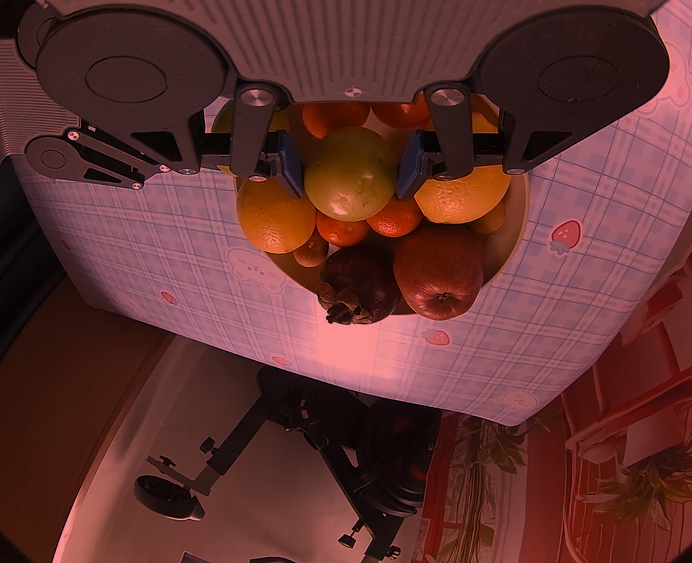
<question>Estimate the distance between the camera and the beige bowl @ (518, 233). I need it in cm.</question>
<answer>18.1</answer>
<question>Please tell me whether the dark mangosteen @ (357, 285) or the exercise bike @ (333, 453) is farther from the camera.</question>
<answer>exercise bike</answer>
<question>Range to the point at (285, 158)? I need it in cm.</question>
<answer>10.7</answer>
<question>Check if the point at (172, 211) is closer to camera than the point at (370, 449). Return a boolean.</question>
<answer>True</answer>
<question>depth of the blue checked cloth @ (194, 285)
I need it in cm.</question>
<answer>35.7</answer>
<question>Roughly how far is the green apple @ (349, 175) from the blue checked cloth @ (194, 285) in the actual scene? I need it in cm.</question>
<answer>30.6</answer>
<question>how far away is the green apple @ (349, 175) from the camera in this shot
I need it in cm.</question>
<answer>12.5</answer>
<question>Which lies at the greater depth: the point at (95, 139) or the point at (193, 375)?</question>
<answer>point at (193, 375)</answer>
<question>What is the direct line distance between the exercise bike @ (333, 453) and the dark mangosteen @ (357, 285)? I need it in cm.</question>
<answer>89.9</answer>
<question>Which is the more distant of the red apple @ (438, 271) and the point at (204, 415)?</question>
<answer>point at (204, 415)</answer>
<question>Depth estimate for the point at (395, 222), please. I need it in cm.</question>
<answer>18.3</answer>
